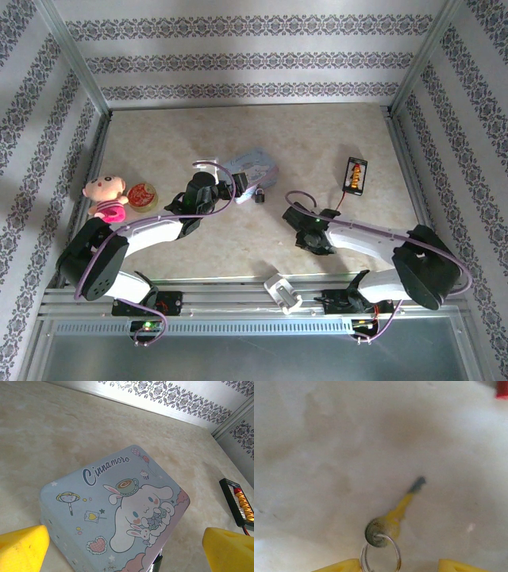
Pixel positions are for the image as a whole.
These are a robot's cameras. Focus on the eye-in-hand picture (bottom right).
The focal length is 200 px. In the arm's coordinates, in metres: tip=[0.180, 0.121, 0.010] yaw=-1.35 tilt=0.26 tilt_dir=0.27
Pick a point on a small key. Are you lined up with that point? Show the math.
Small key: at (398, 514)
Going straight down, the gripper lands at: (399, 562)
Gap right in the image: about -0.001 m
Gap up in the image: about 0.025 m
Image right, in the arm's axes = (cos(yaw), sin(yaw)) = (cos(-1.35), sin(-1.35)) = (0.219, -0.976)
Image up, in the arm's axes = (-sin(yaw), cos(yaw)) = (0.976, 0.219)
Move = gap right * image right + gap up * image up = -0.001 * (0.219, -0.976) + 0.025 * (0.976, 0.219) = (0.024, 0.006) m
New position = tip + move = (0.180, 0.121) + (0.024, 0.006) = (0.204, 0.127) m
Length of the move = sqrt(0.024^2 + 0.006^2) = 0.025 m
Lined up (within 0.02 m)? 0.025 >= 0.02, so no
